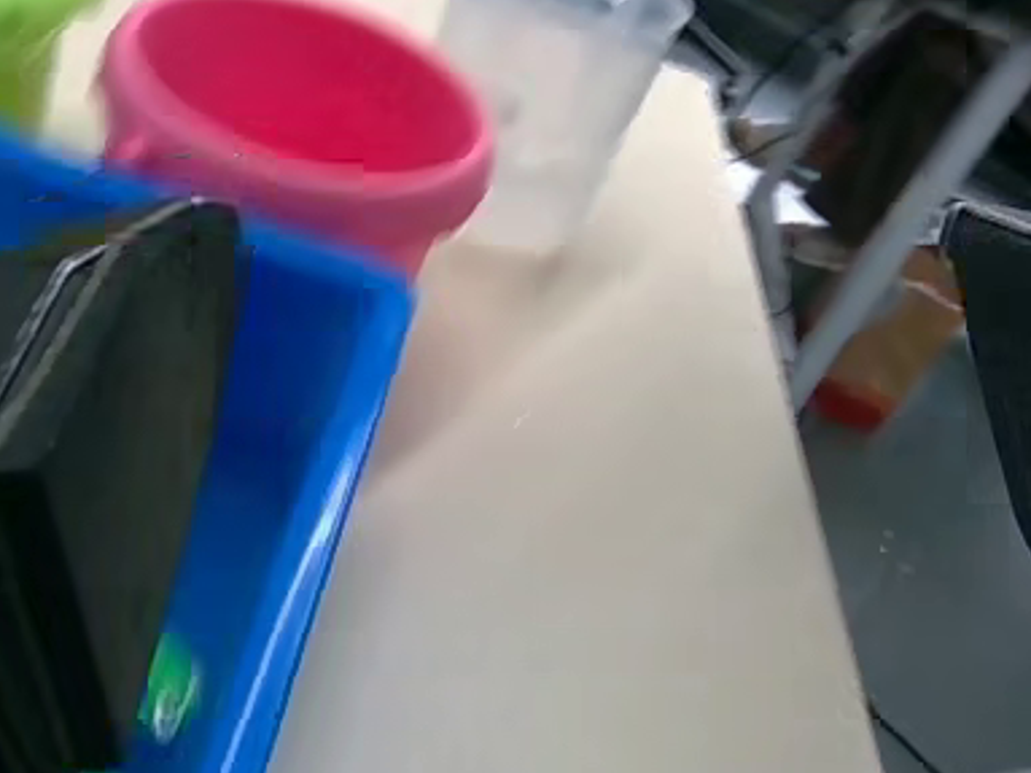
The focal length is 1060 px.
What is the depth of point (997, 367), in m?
0.091
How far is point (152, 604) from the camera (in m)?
0.075
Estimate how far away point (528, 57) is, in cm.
39.6
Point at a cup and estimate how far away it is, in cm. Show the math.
Position in the image: (563, 25)
Edges: (442, 36), (623, 131)
Apparent size = sqrt((623 - 442)**2 + (131 - 36)**2) = 204 px
Real size ~ 8.0 cm
Depth = focal length * real size / apparent size = 1060 * 8.0 / 204 = 41.6 cm
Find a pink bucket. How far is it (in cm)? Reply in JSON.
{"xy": [394, 154], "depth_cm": 35.8}
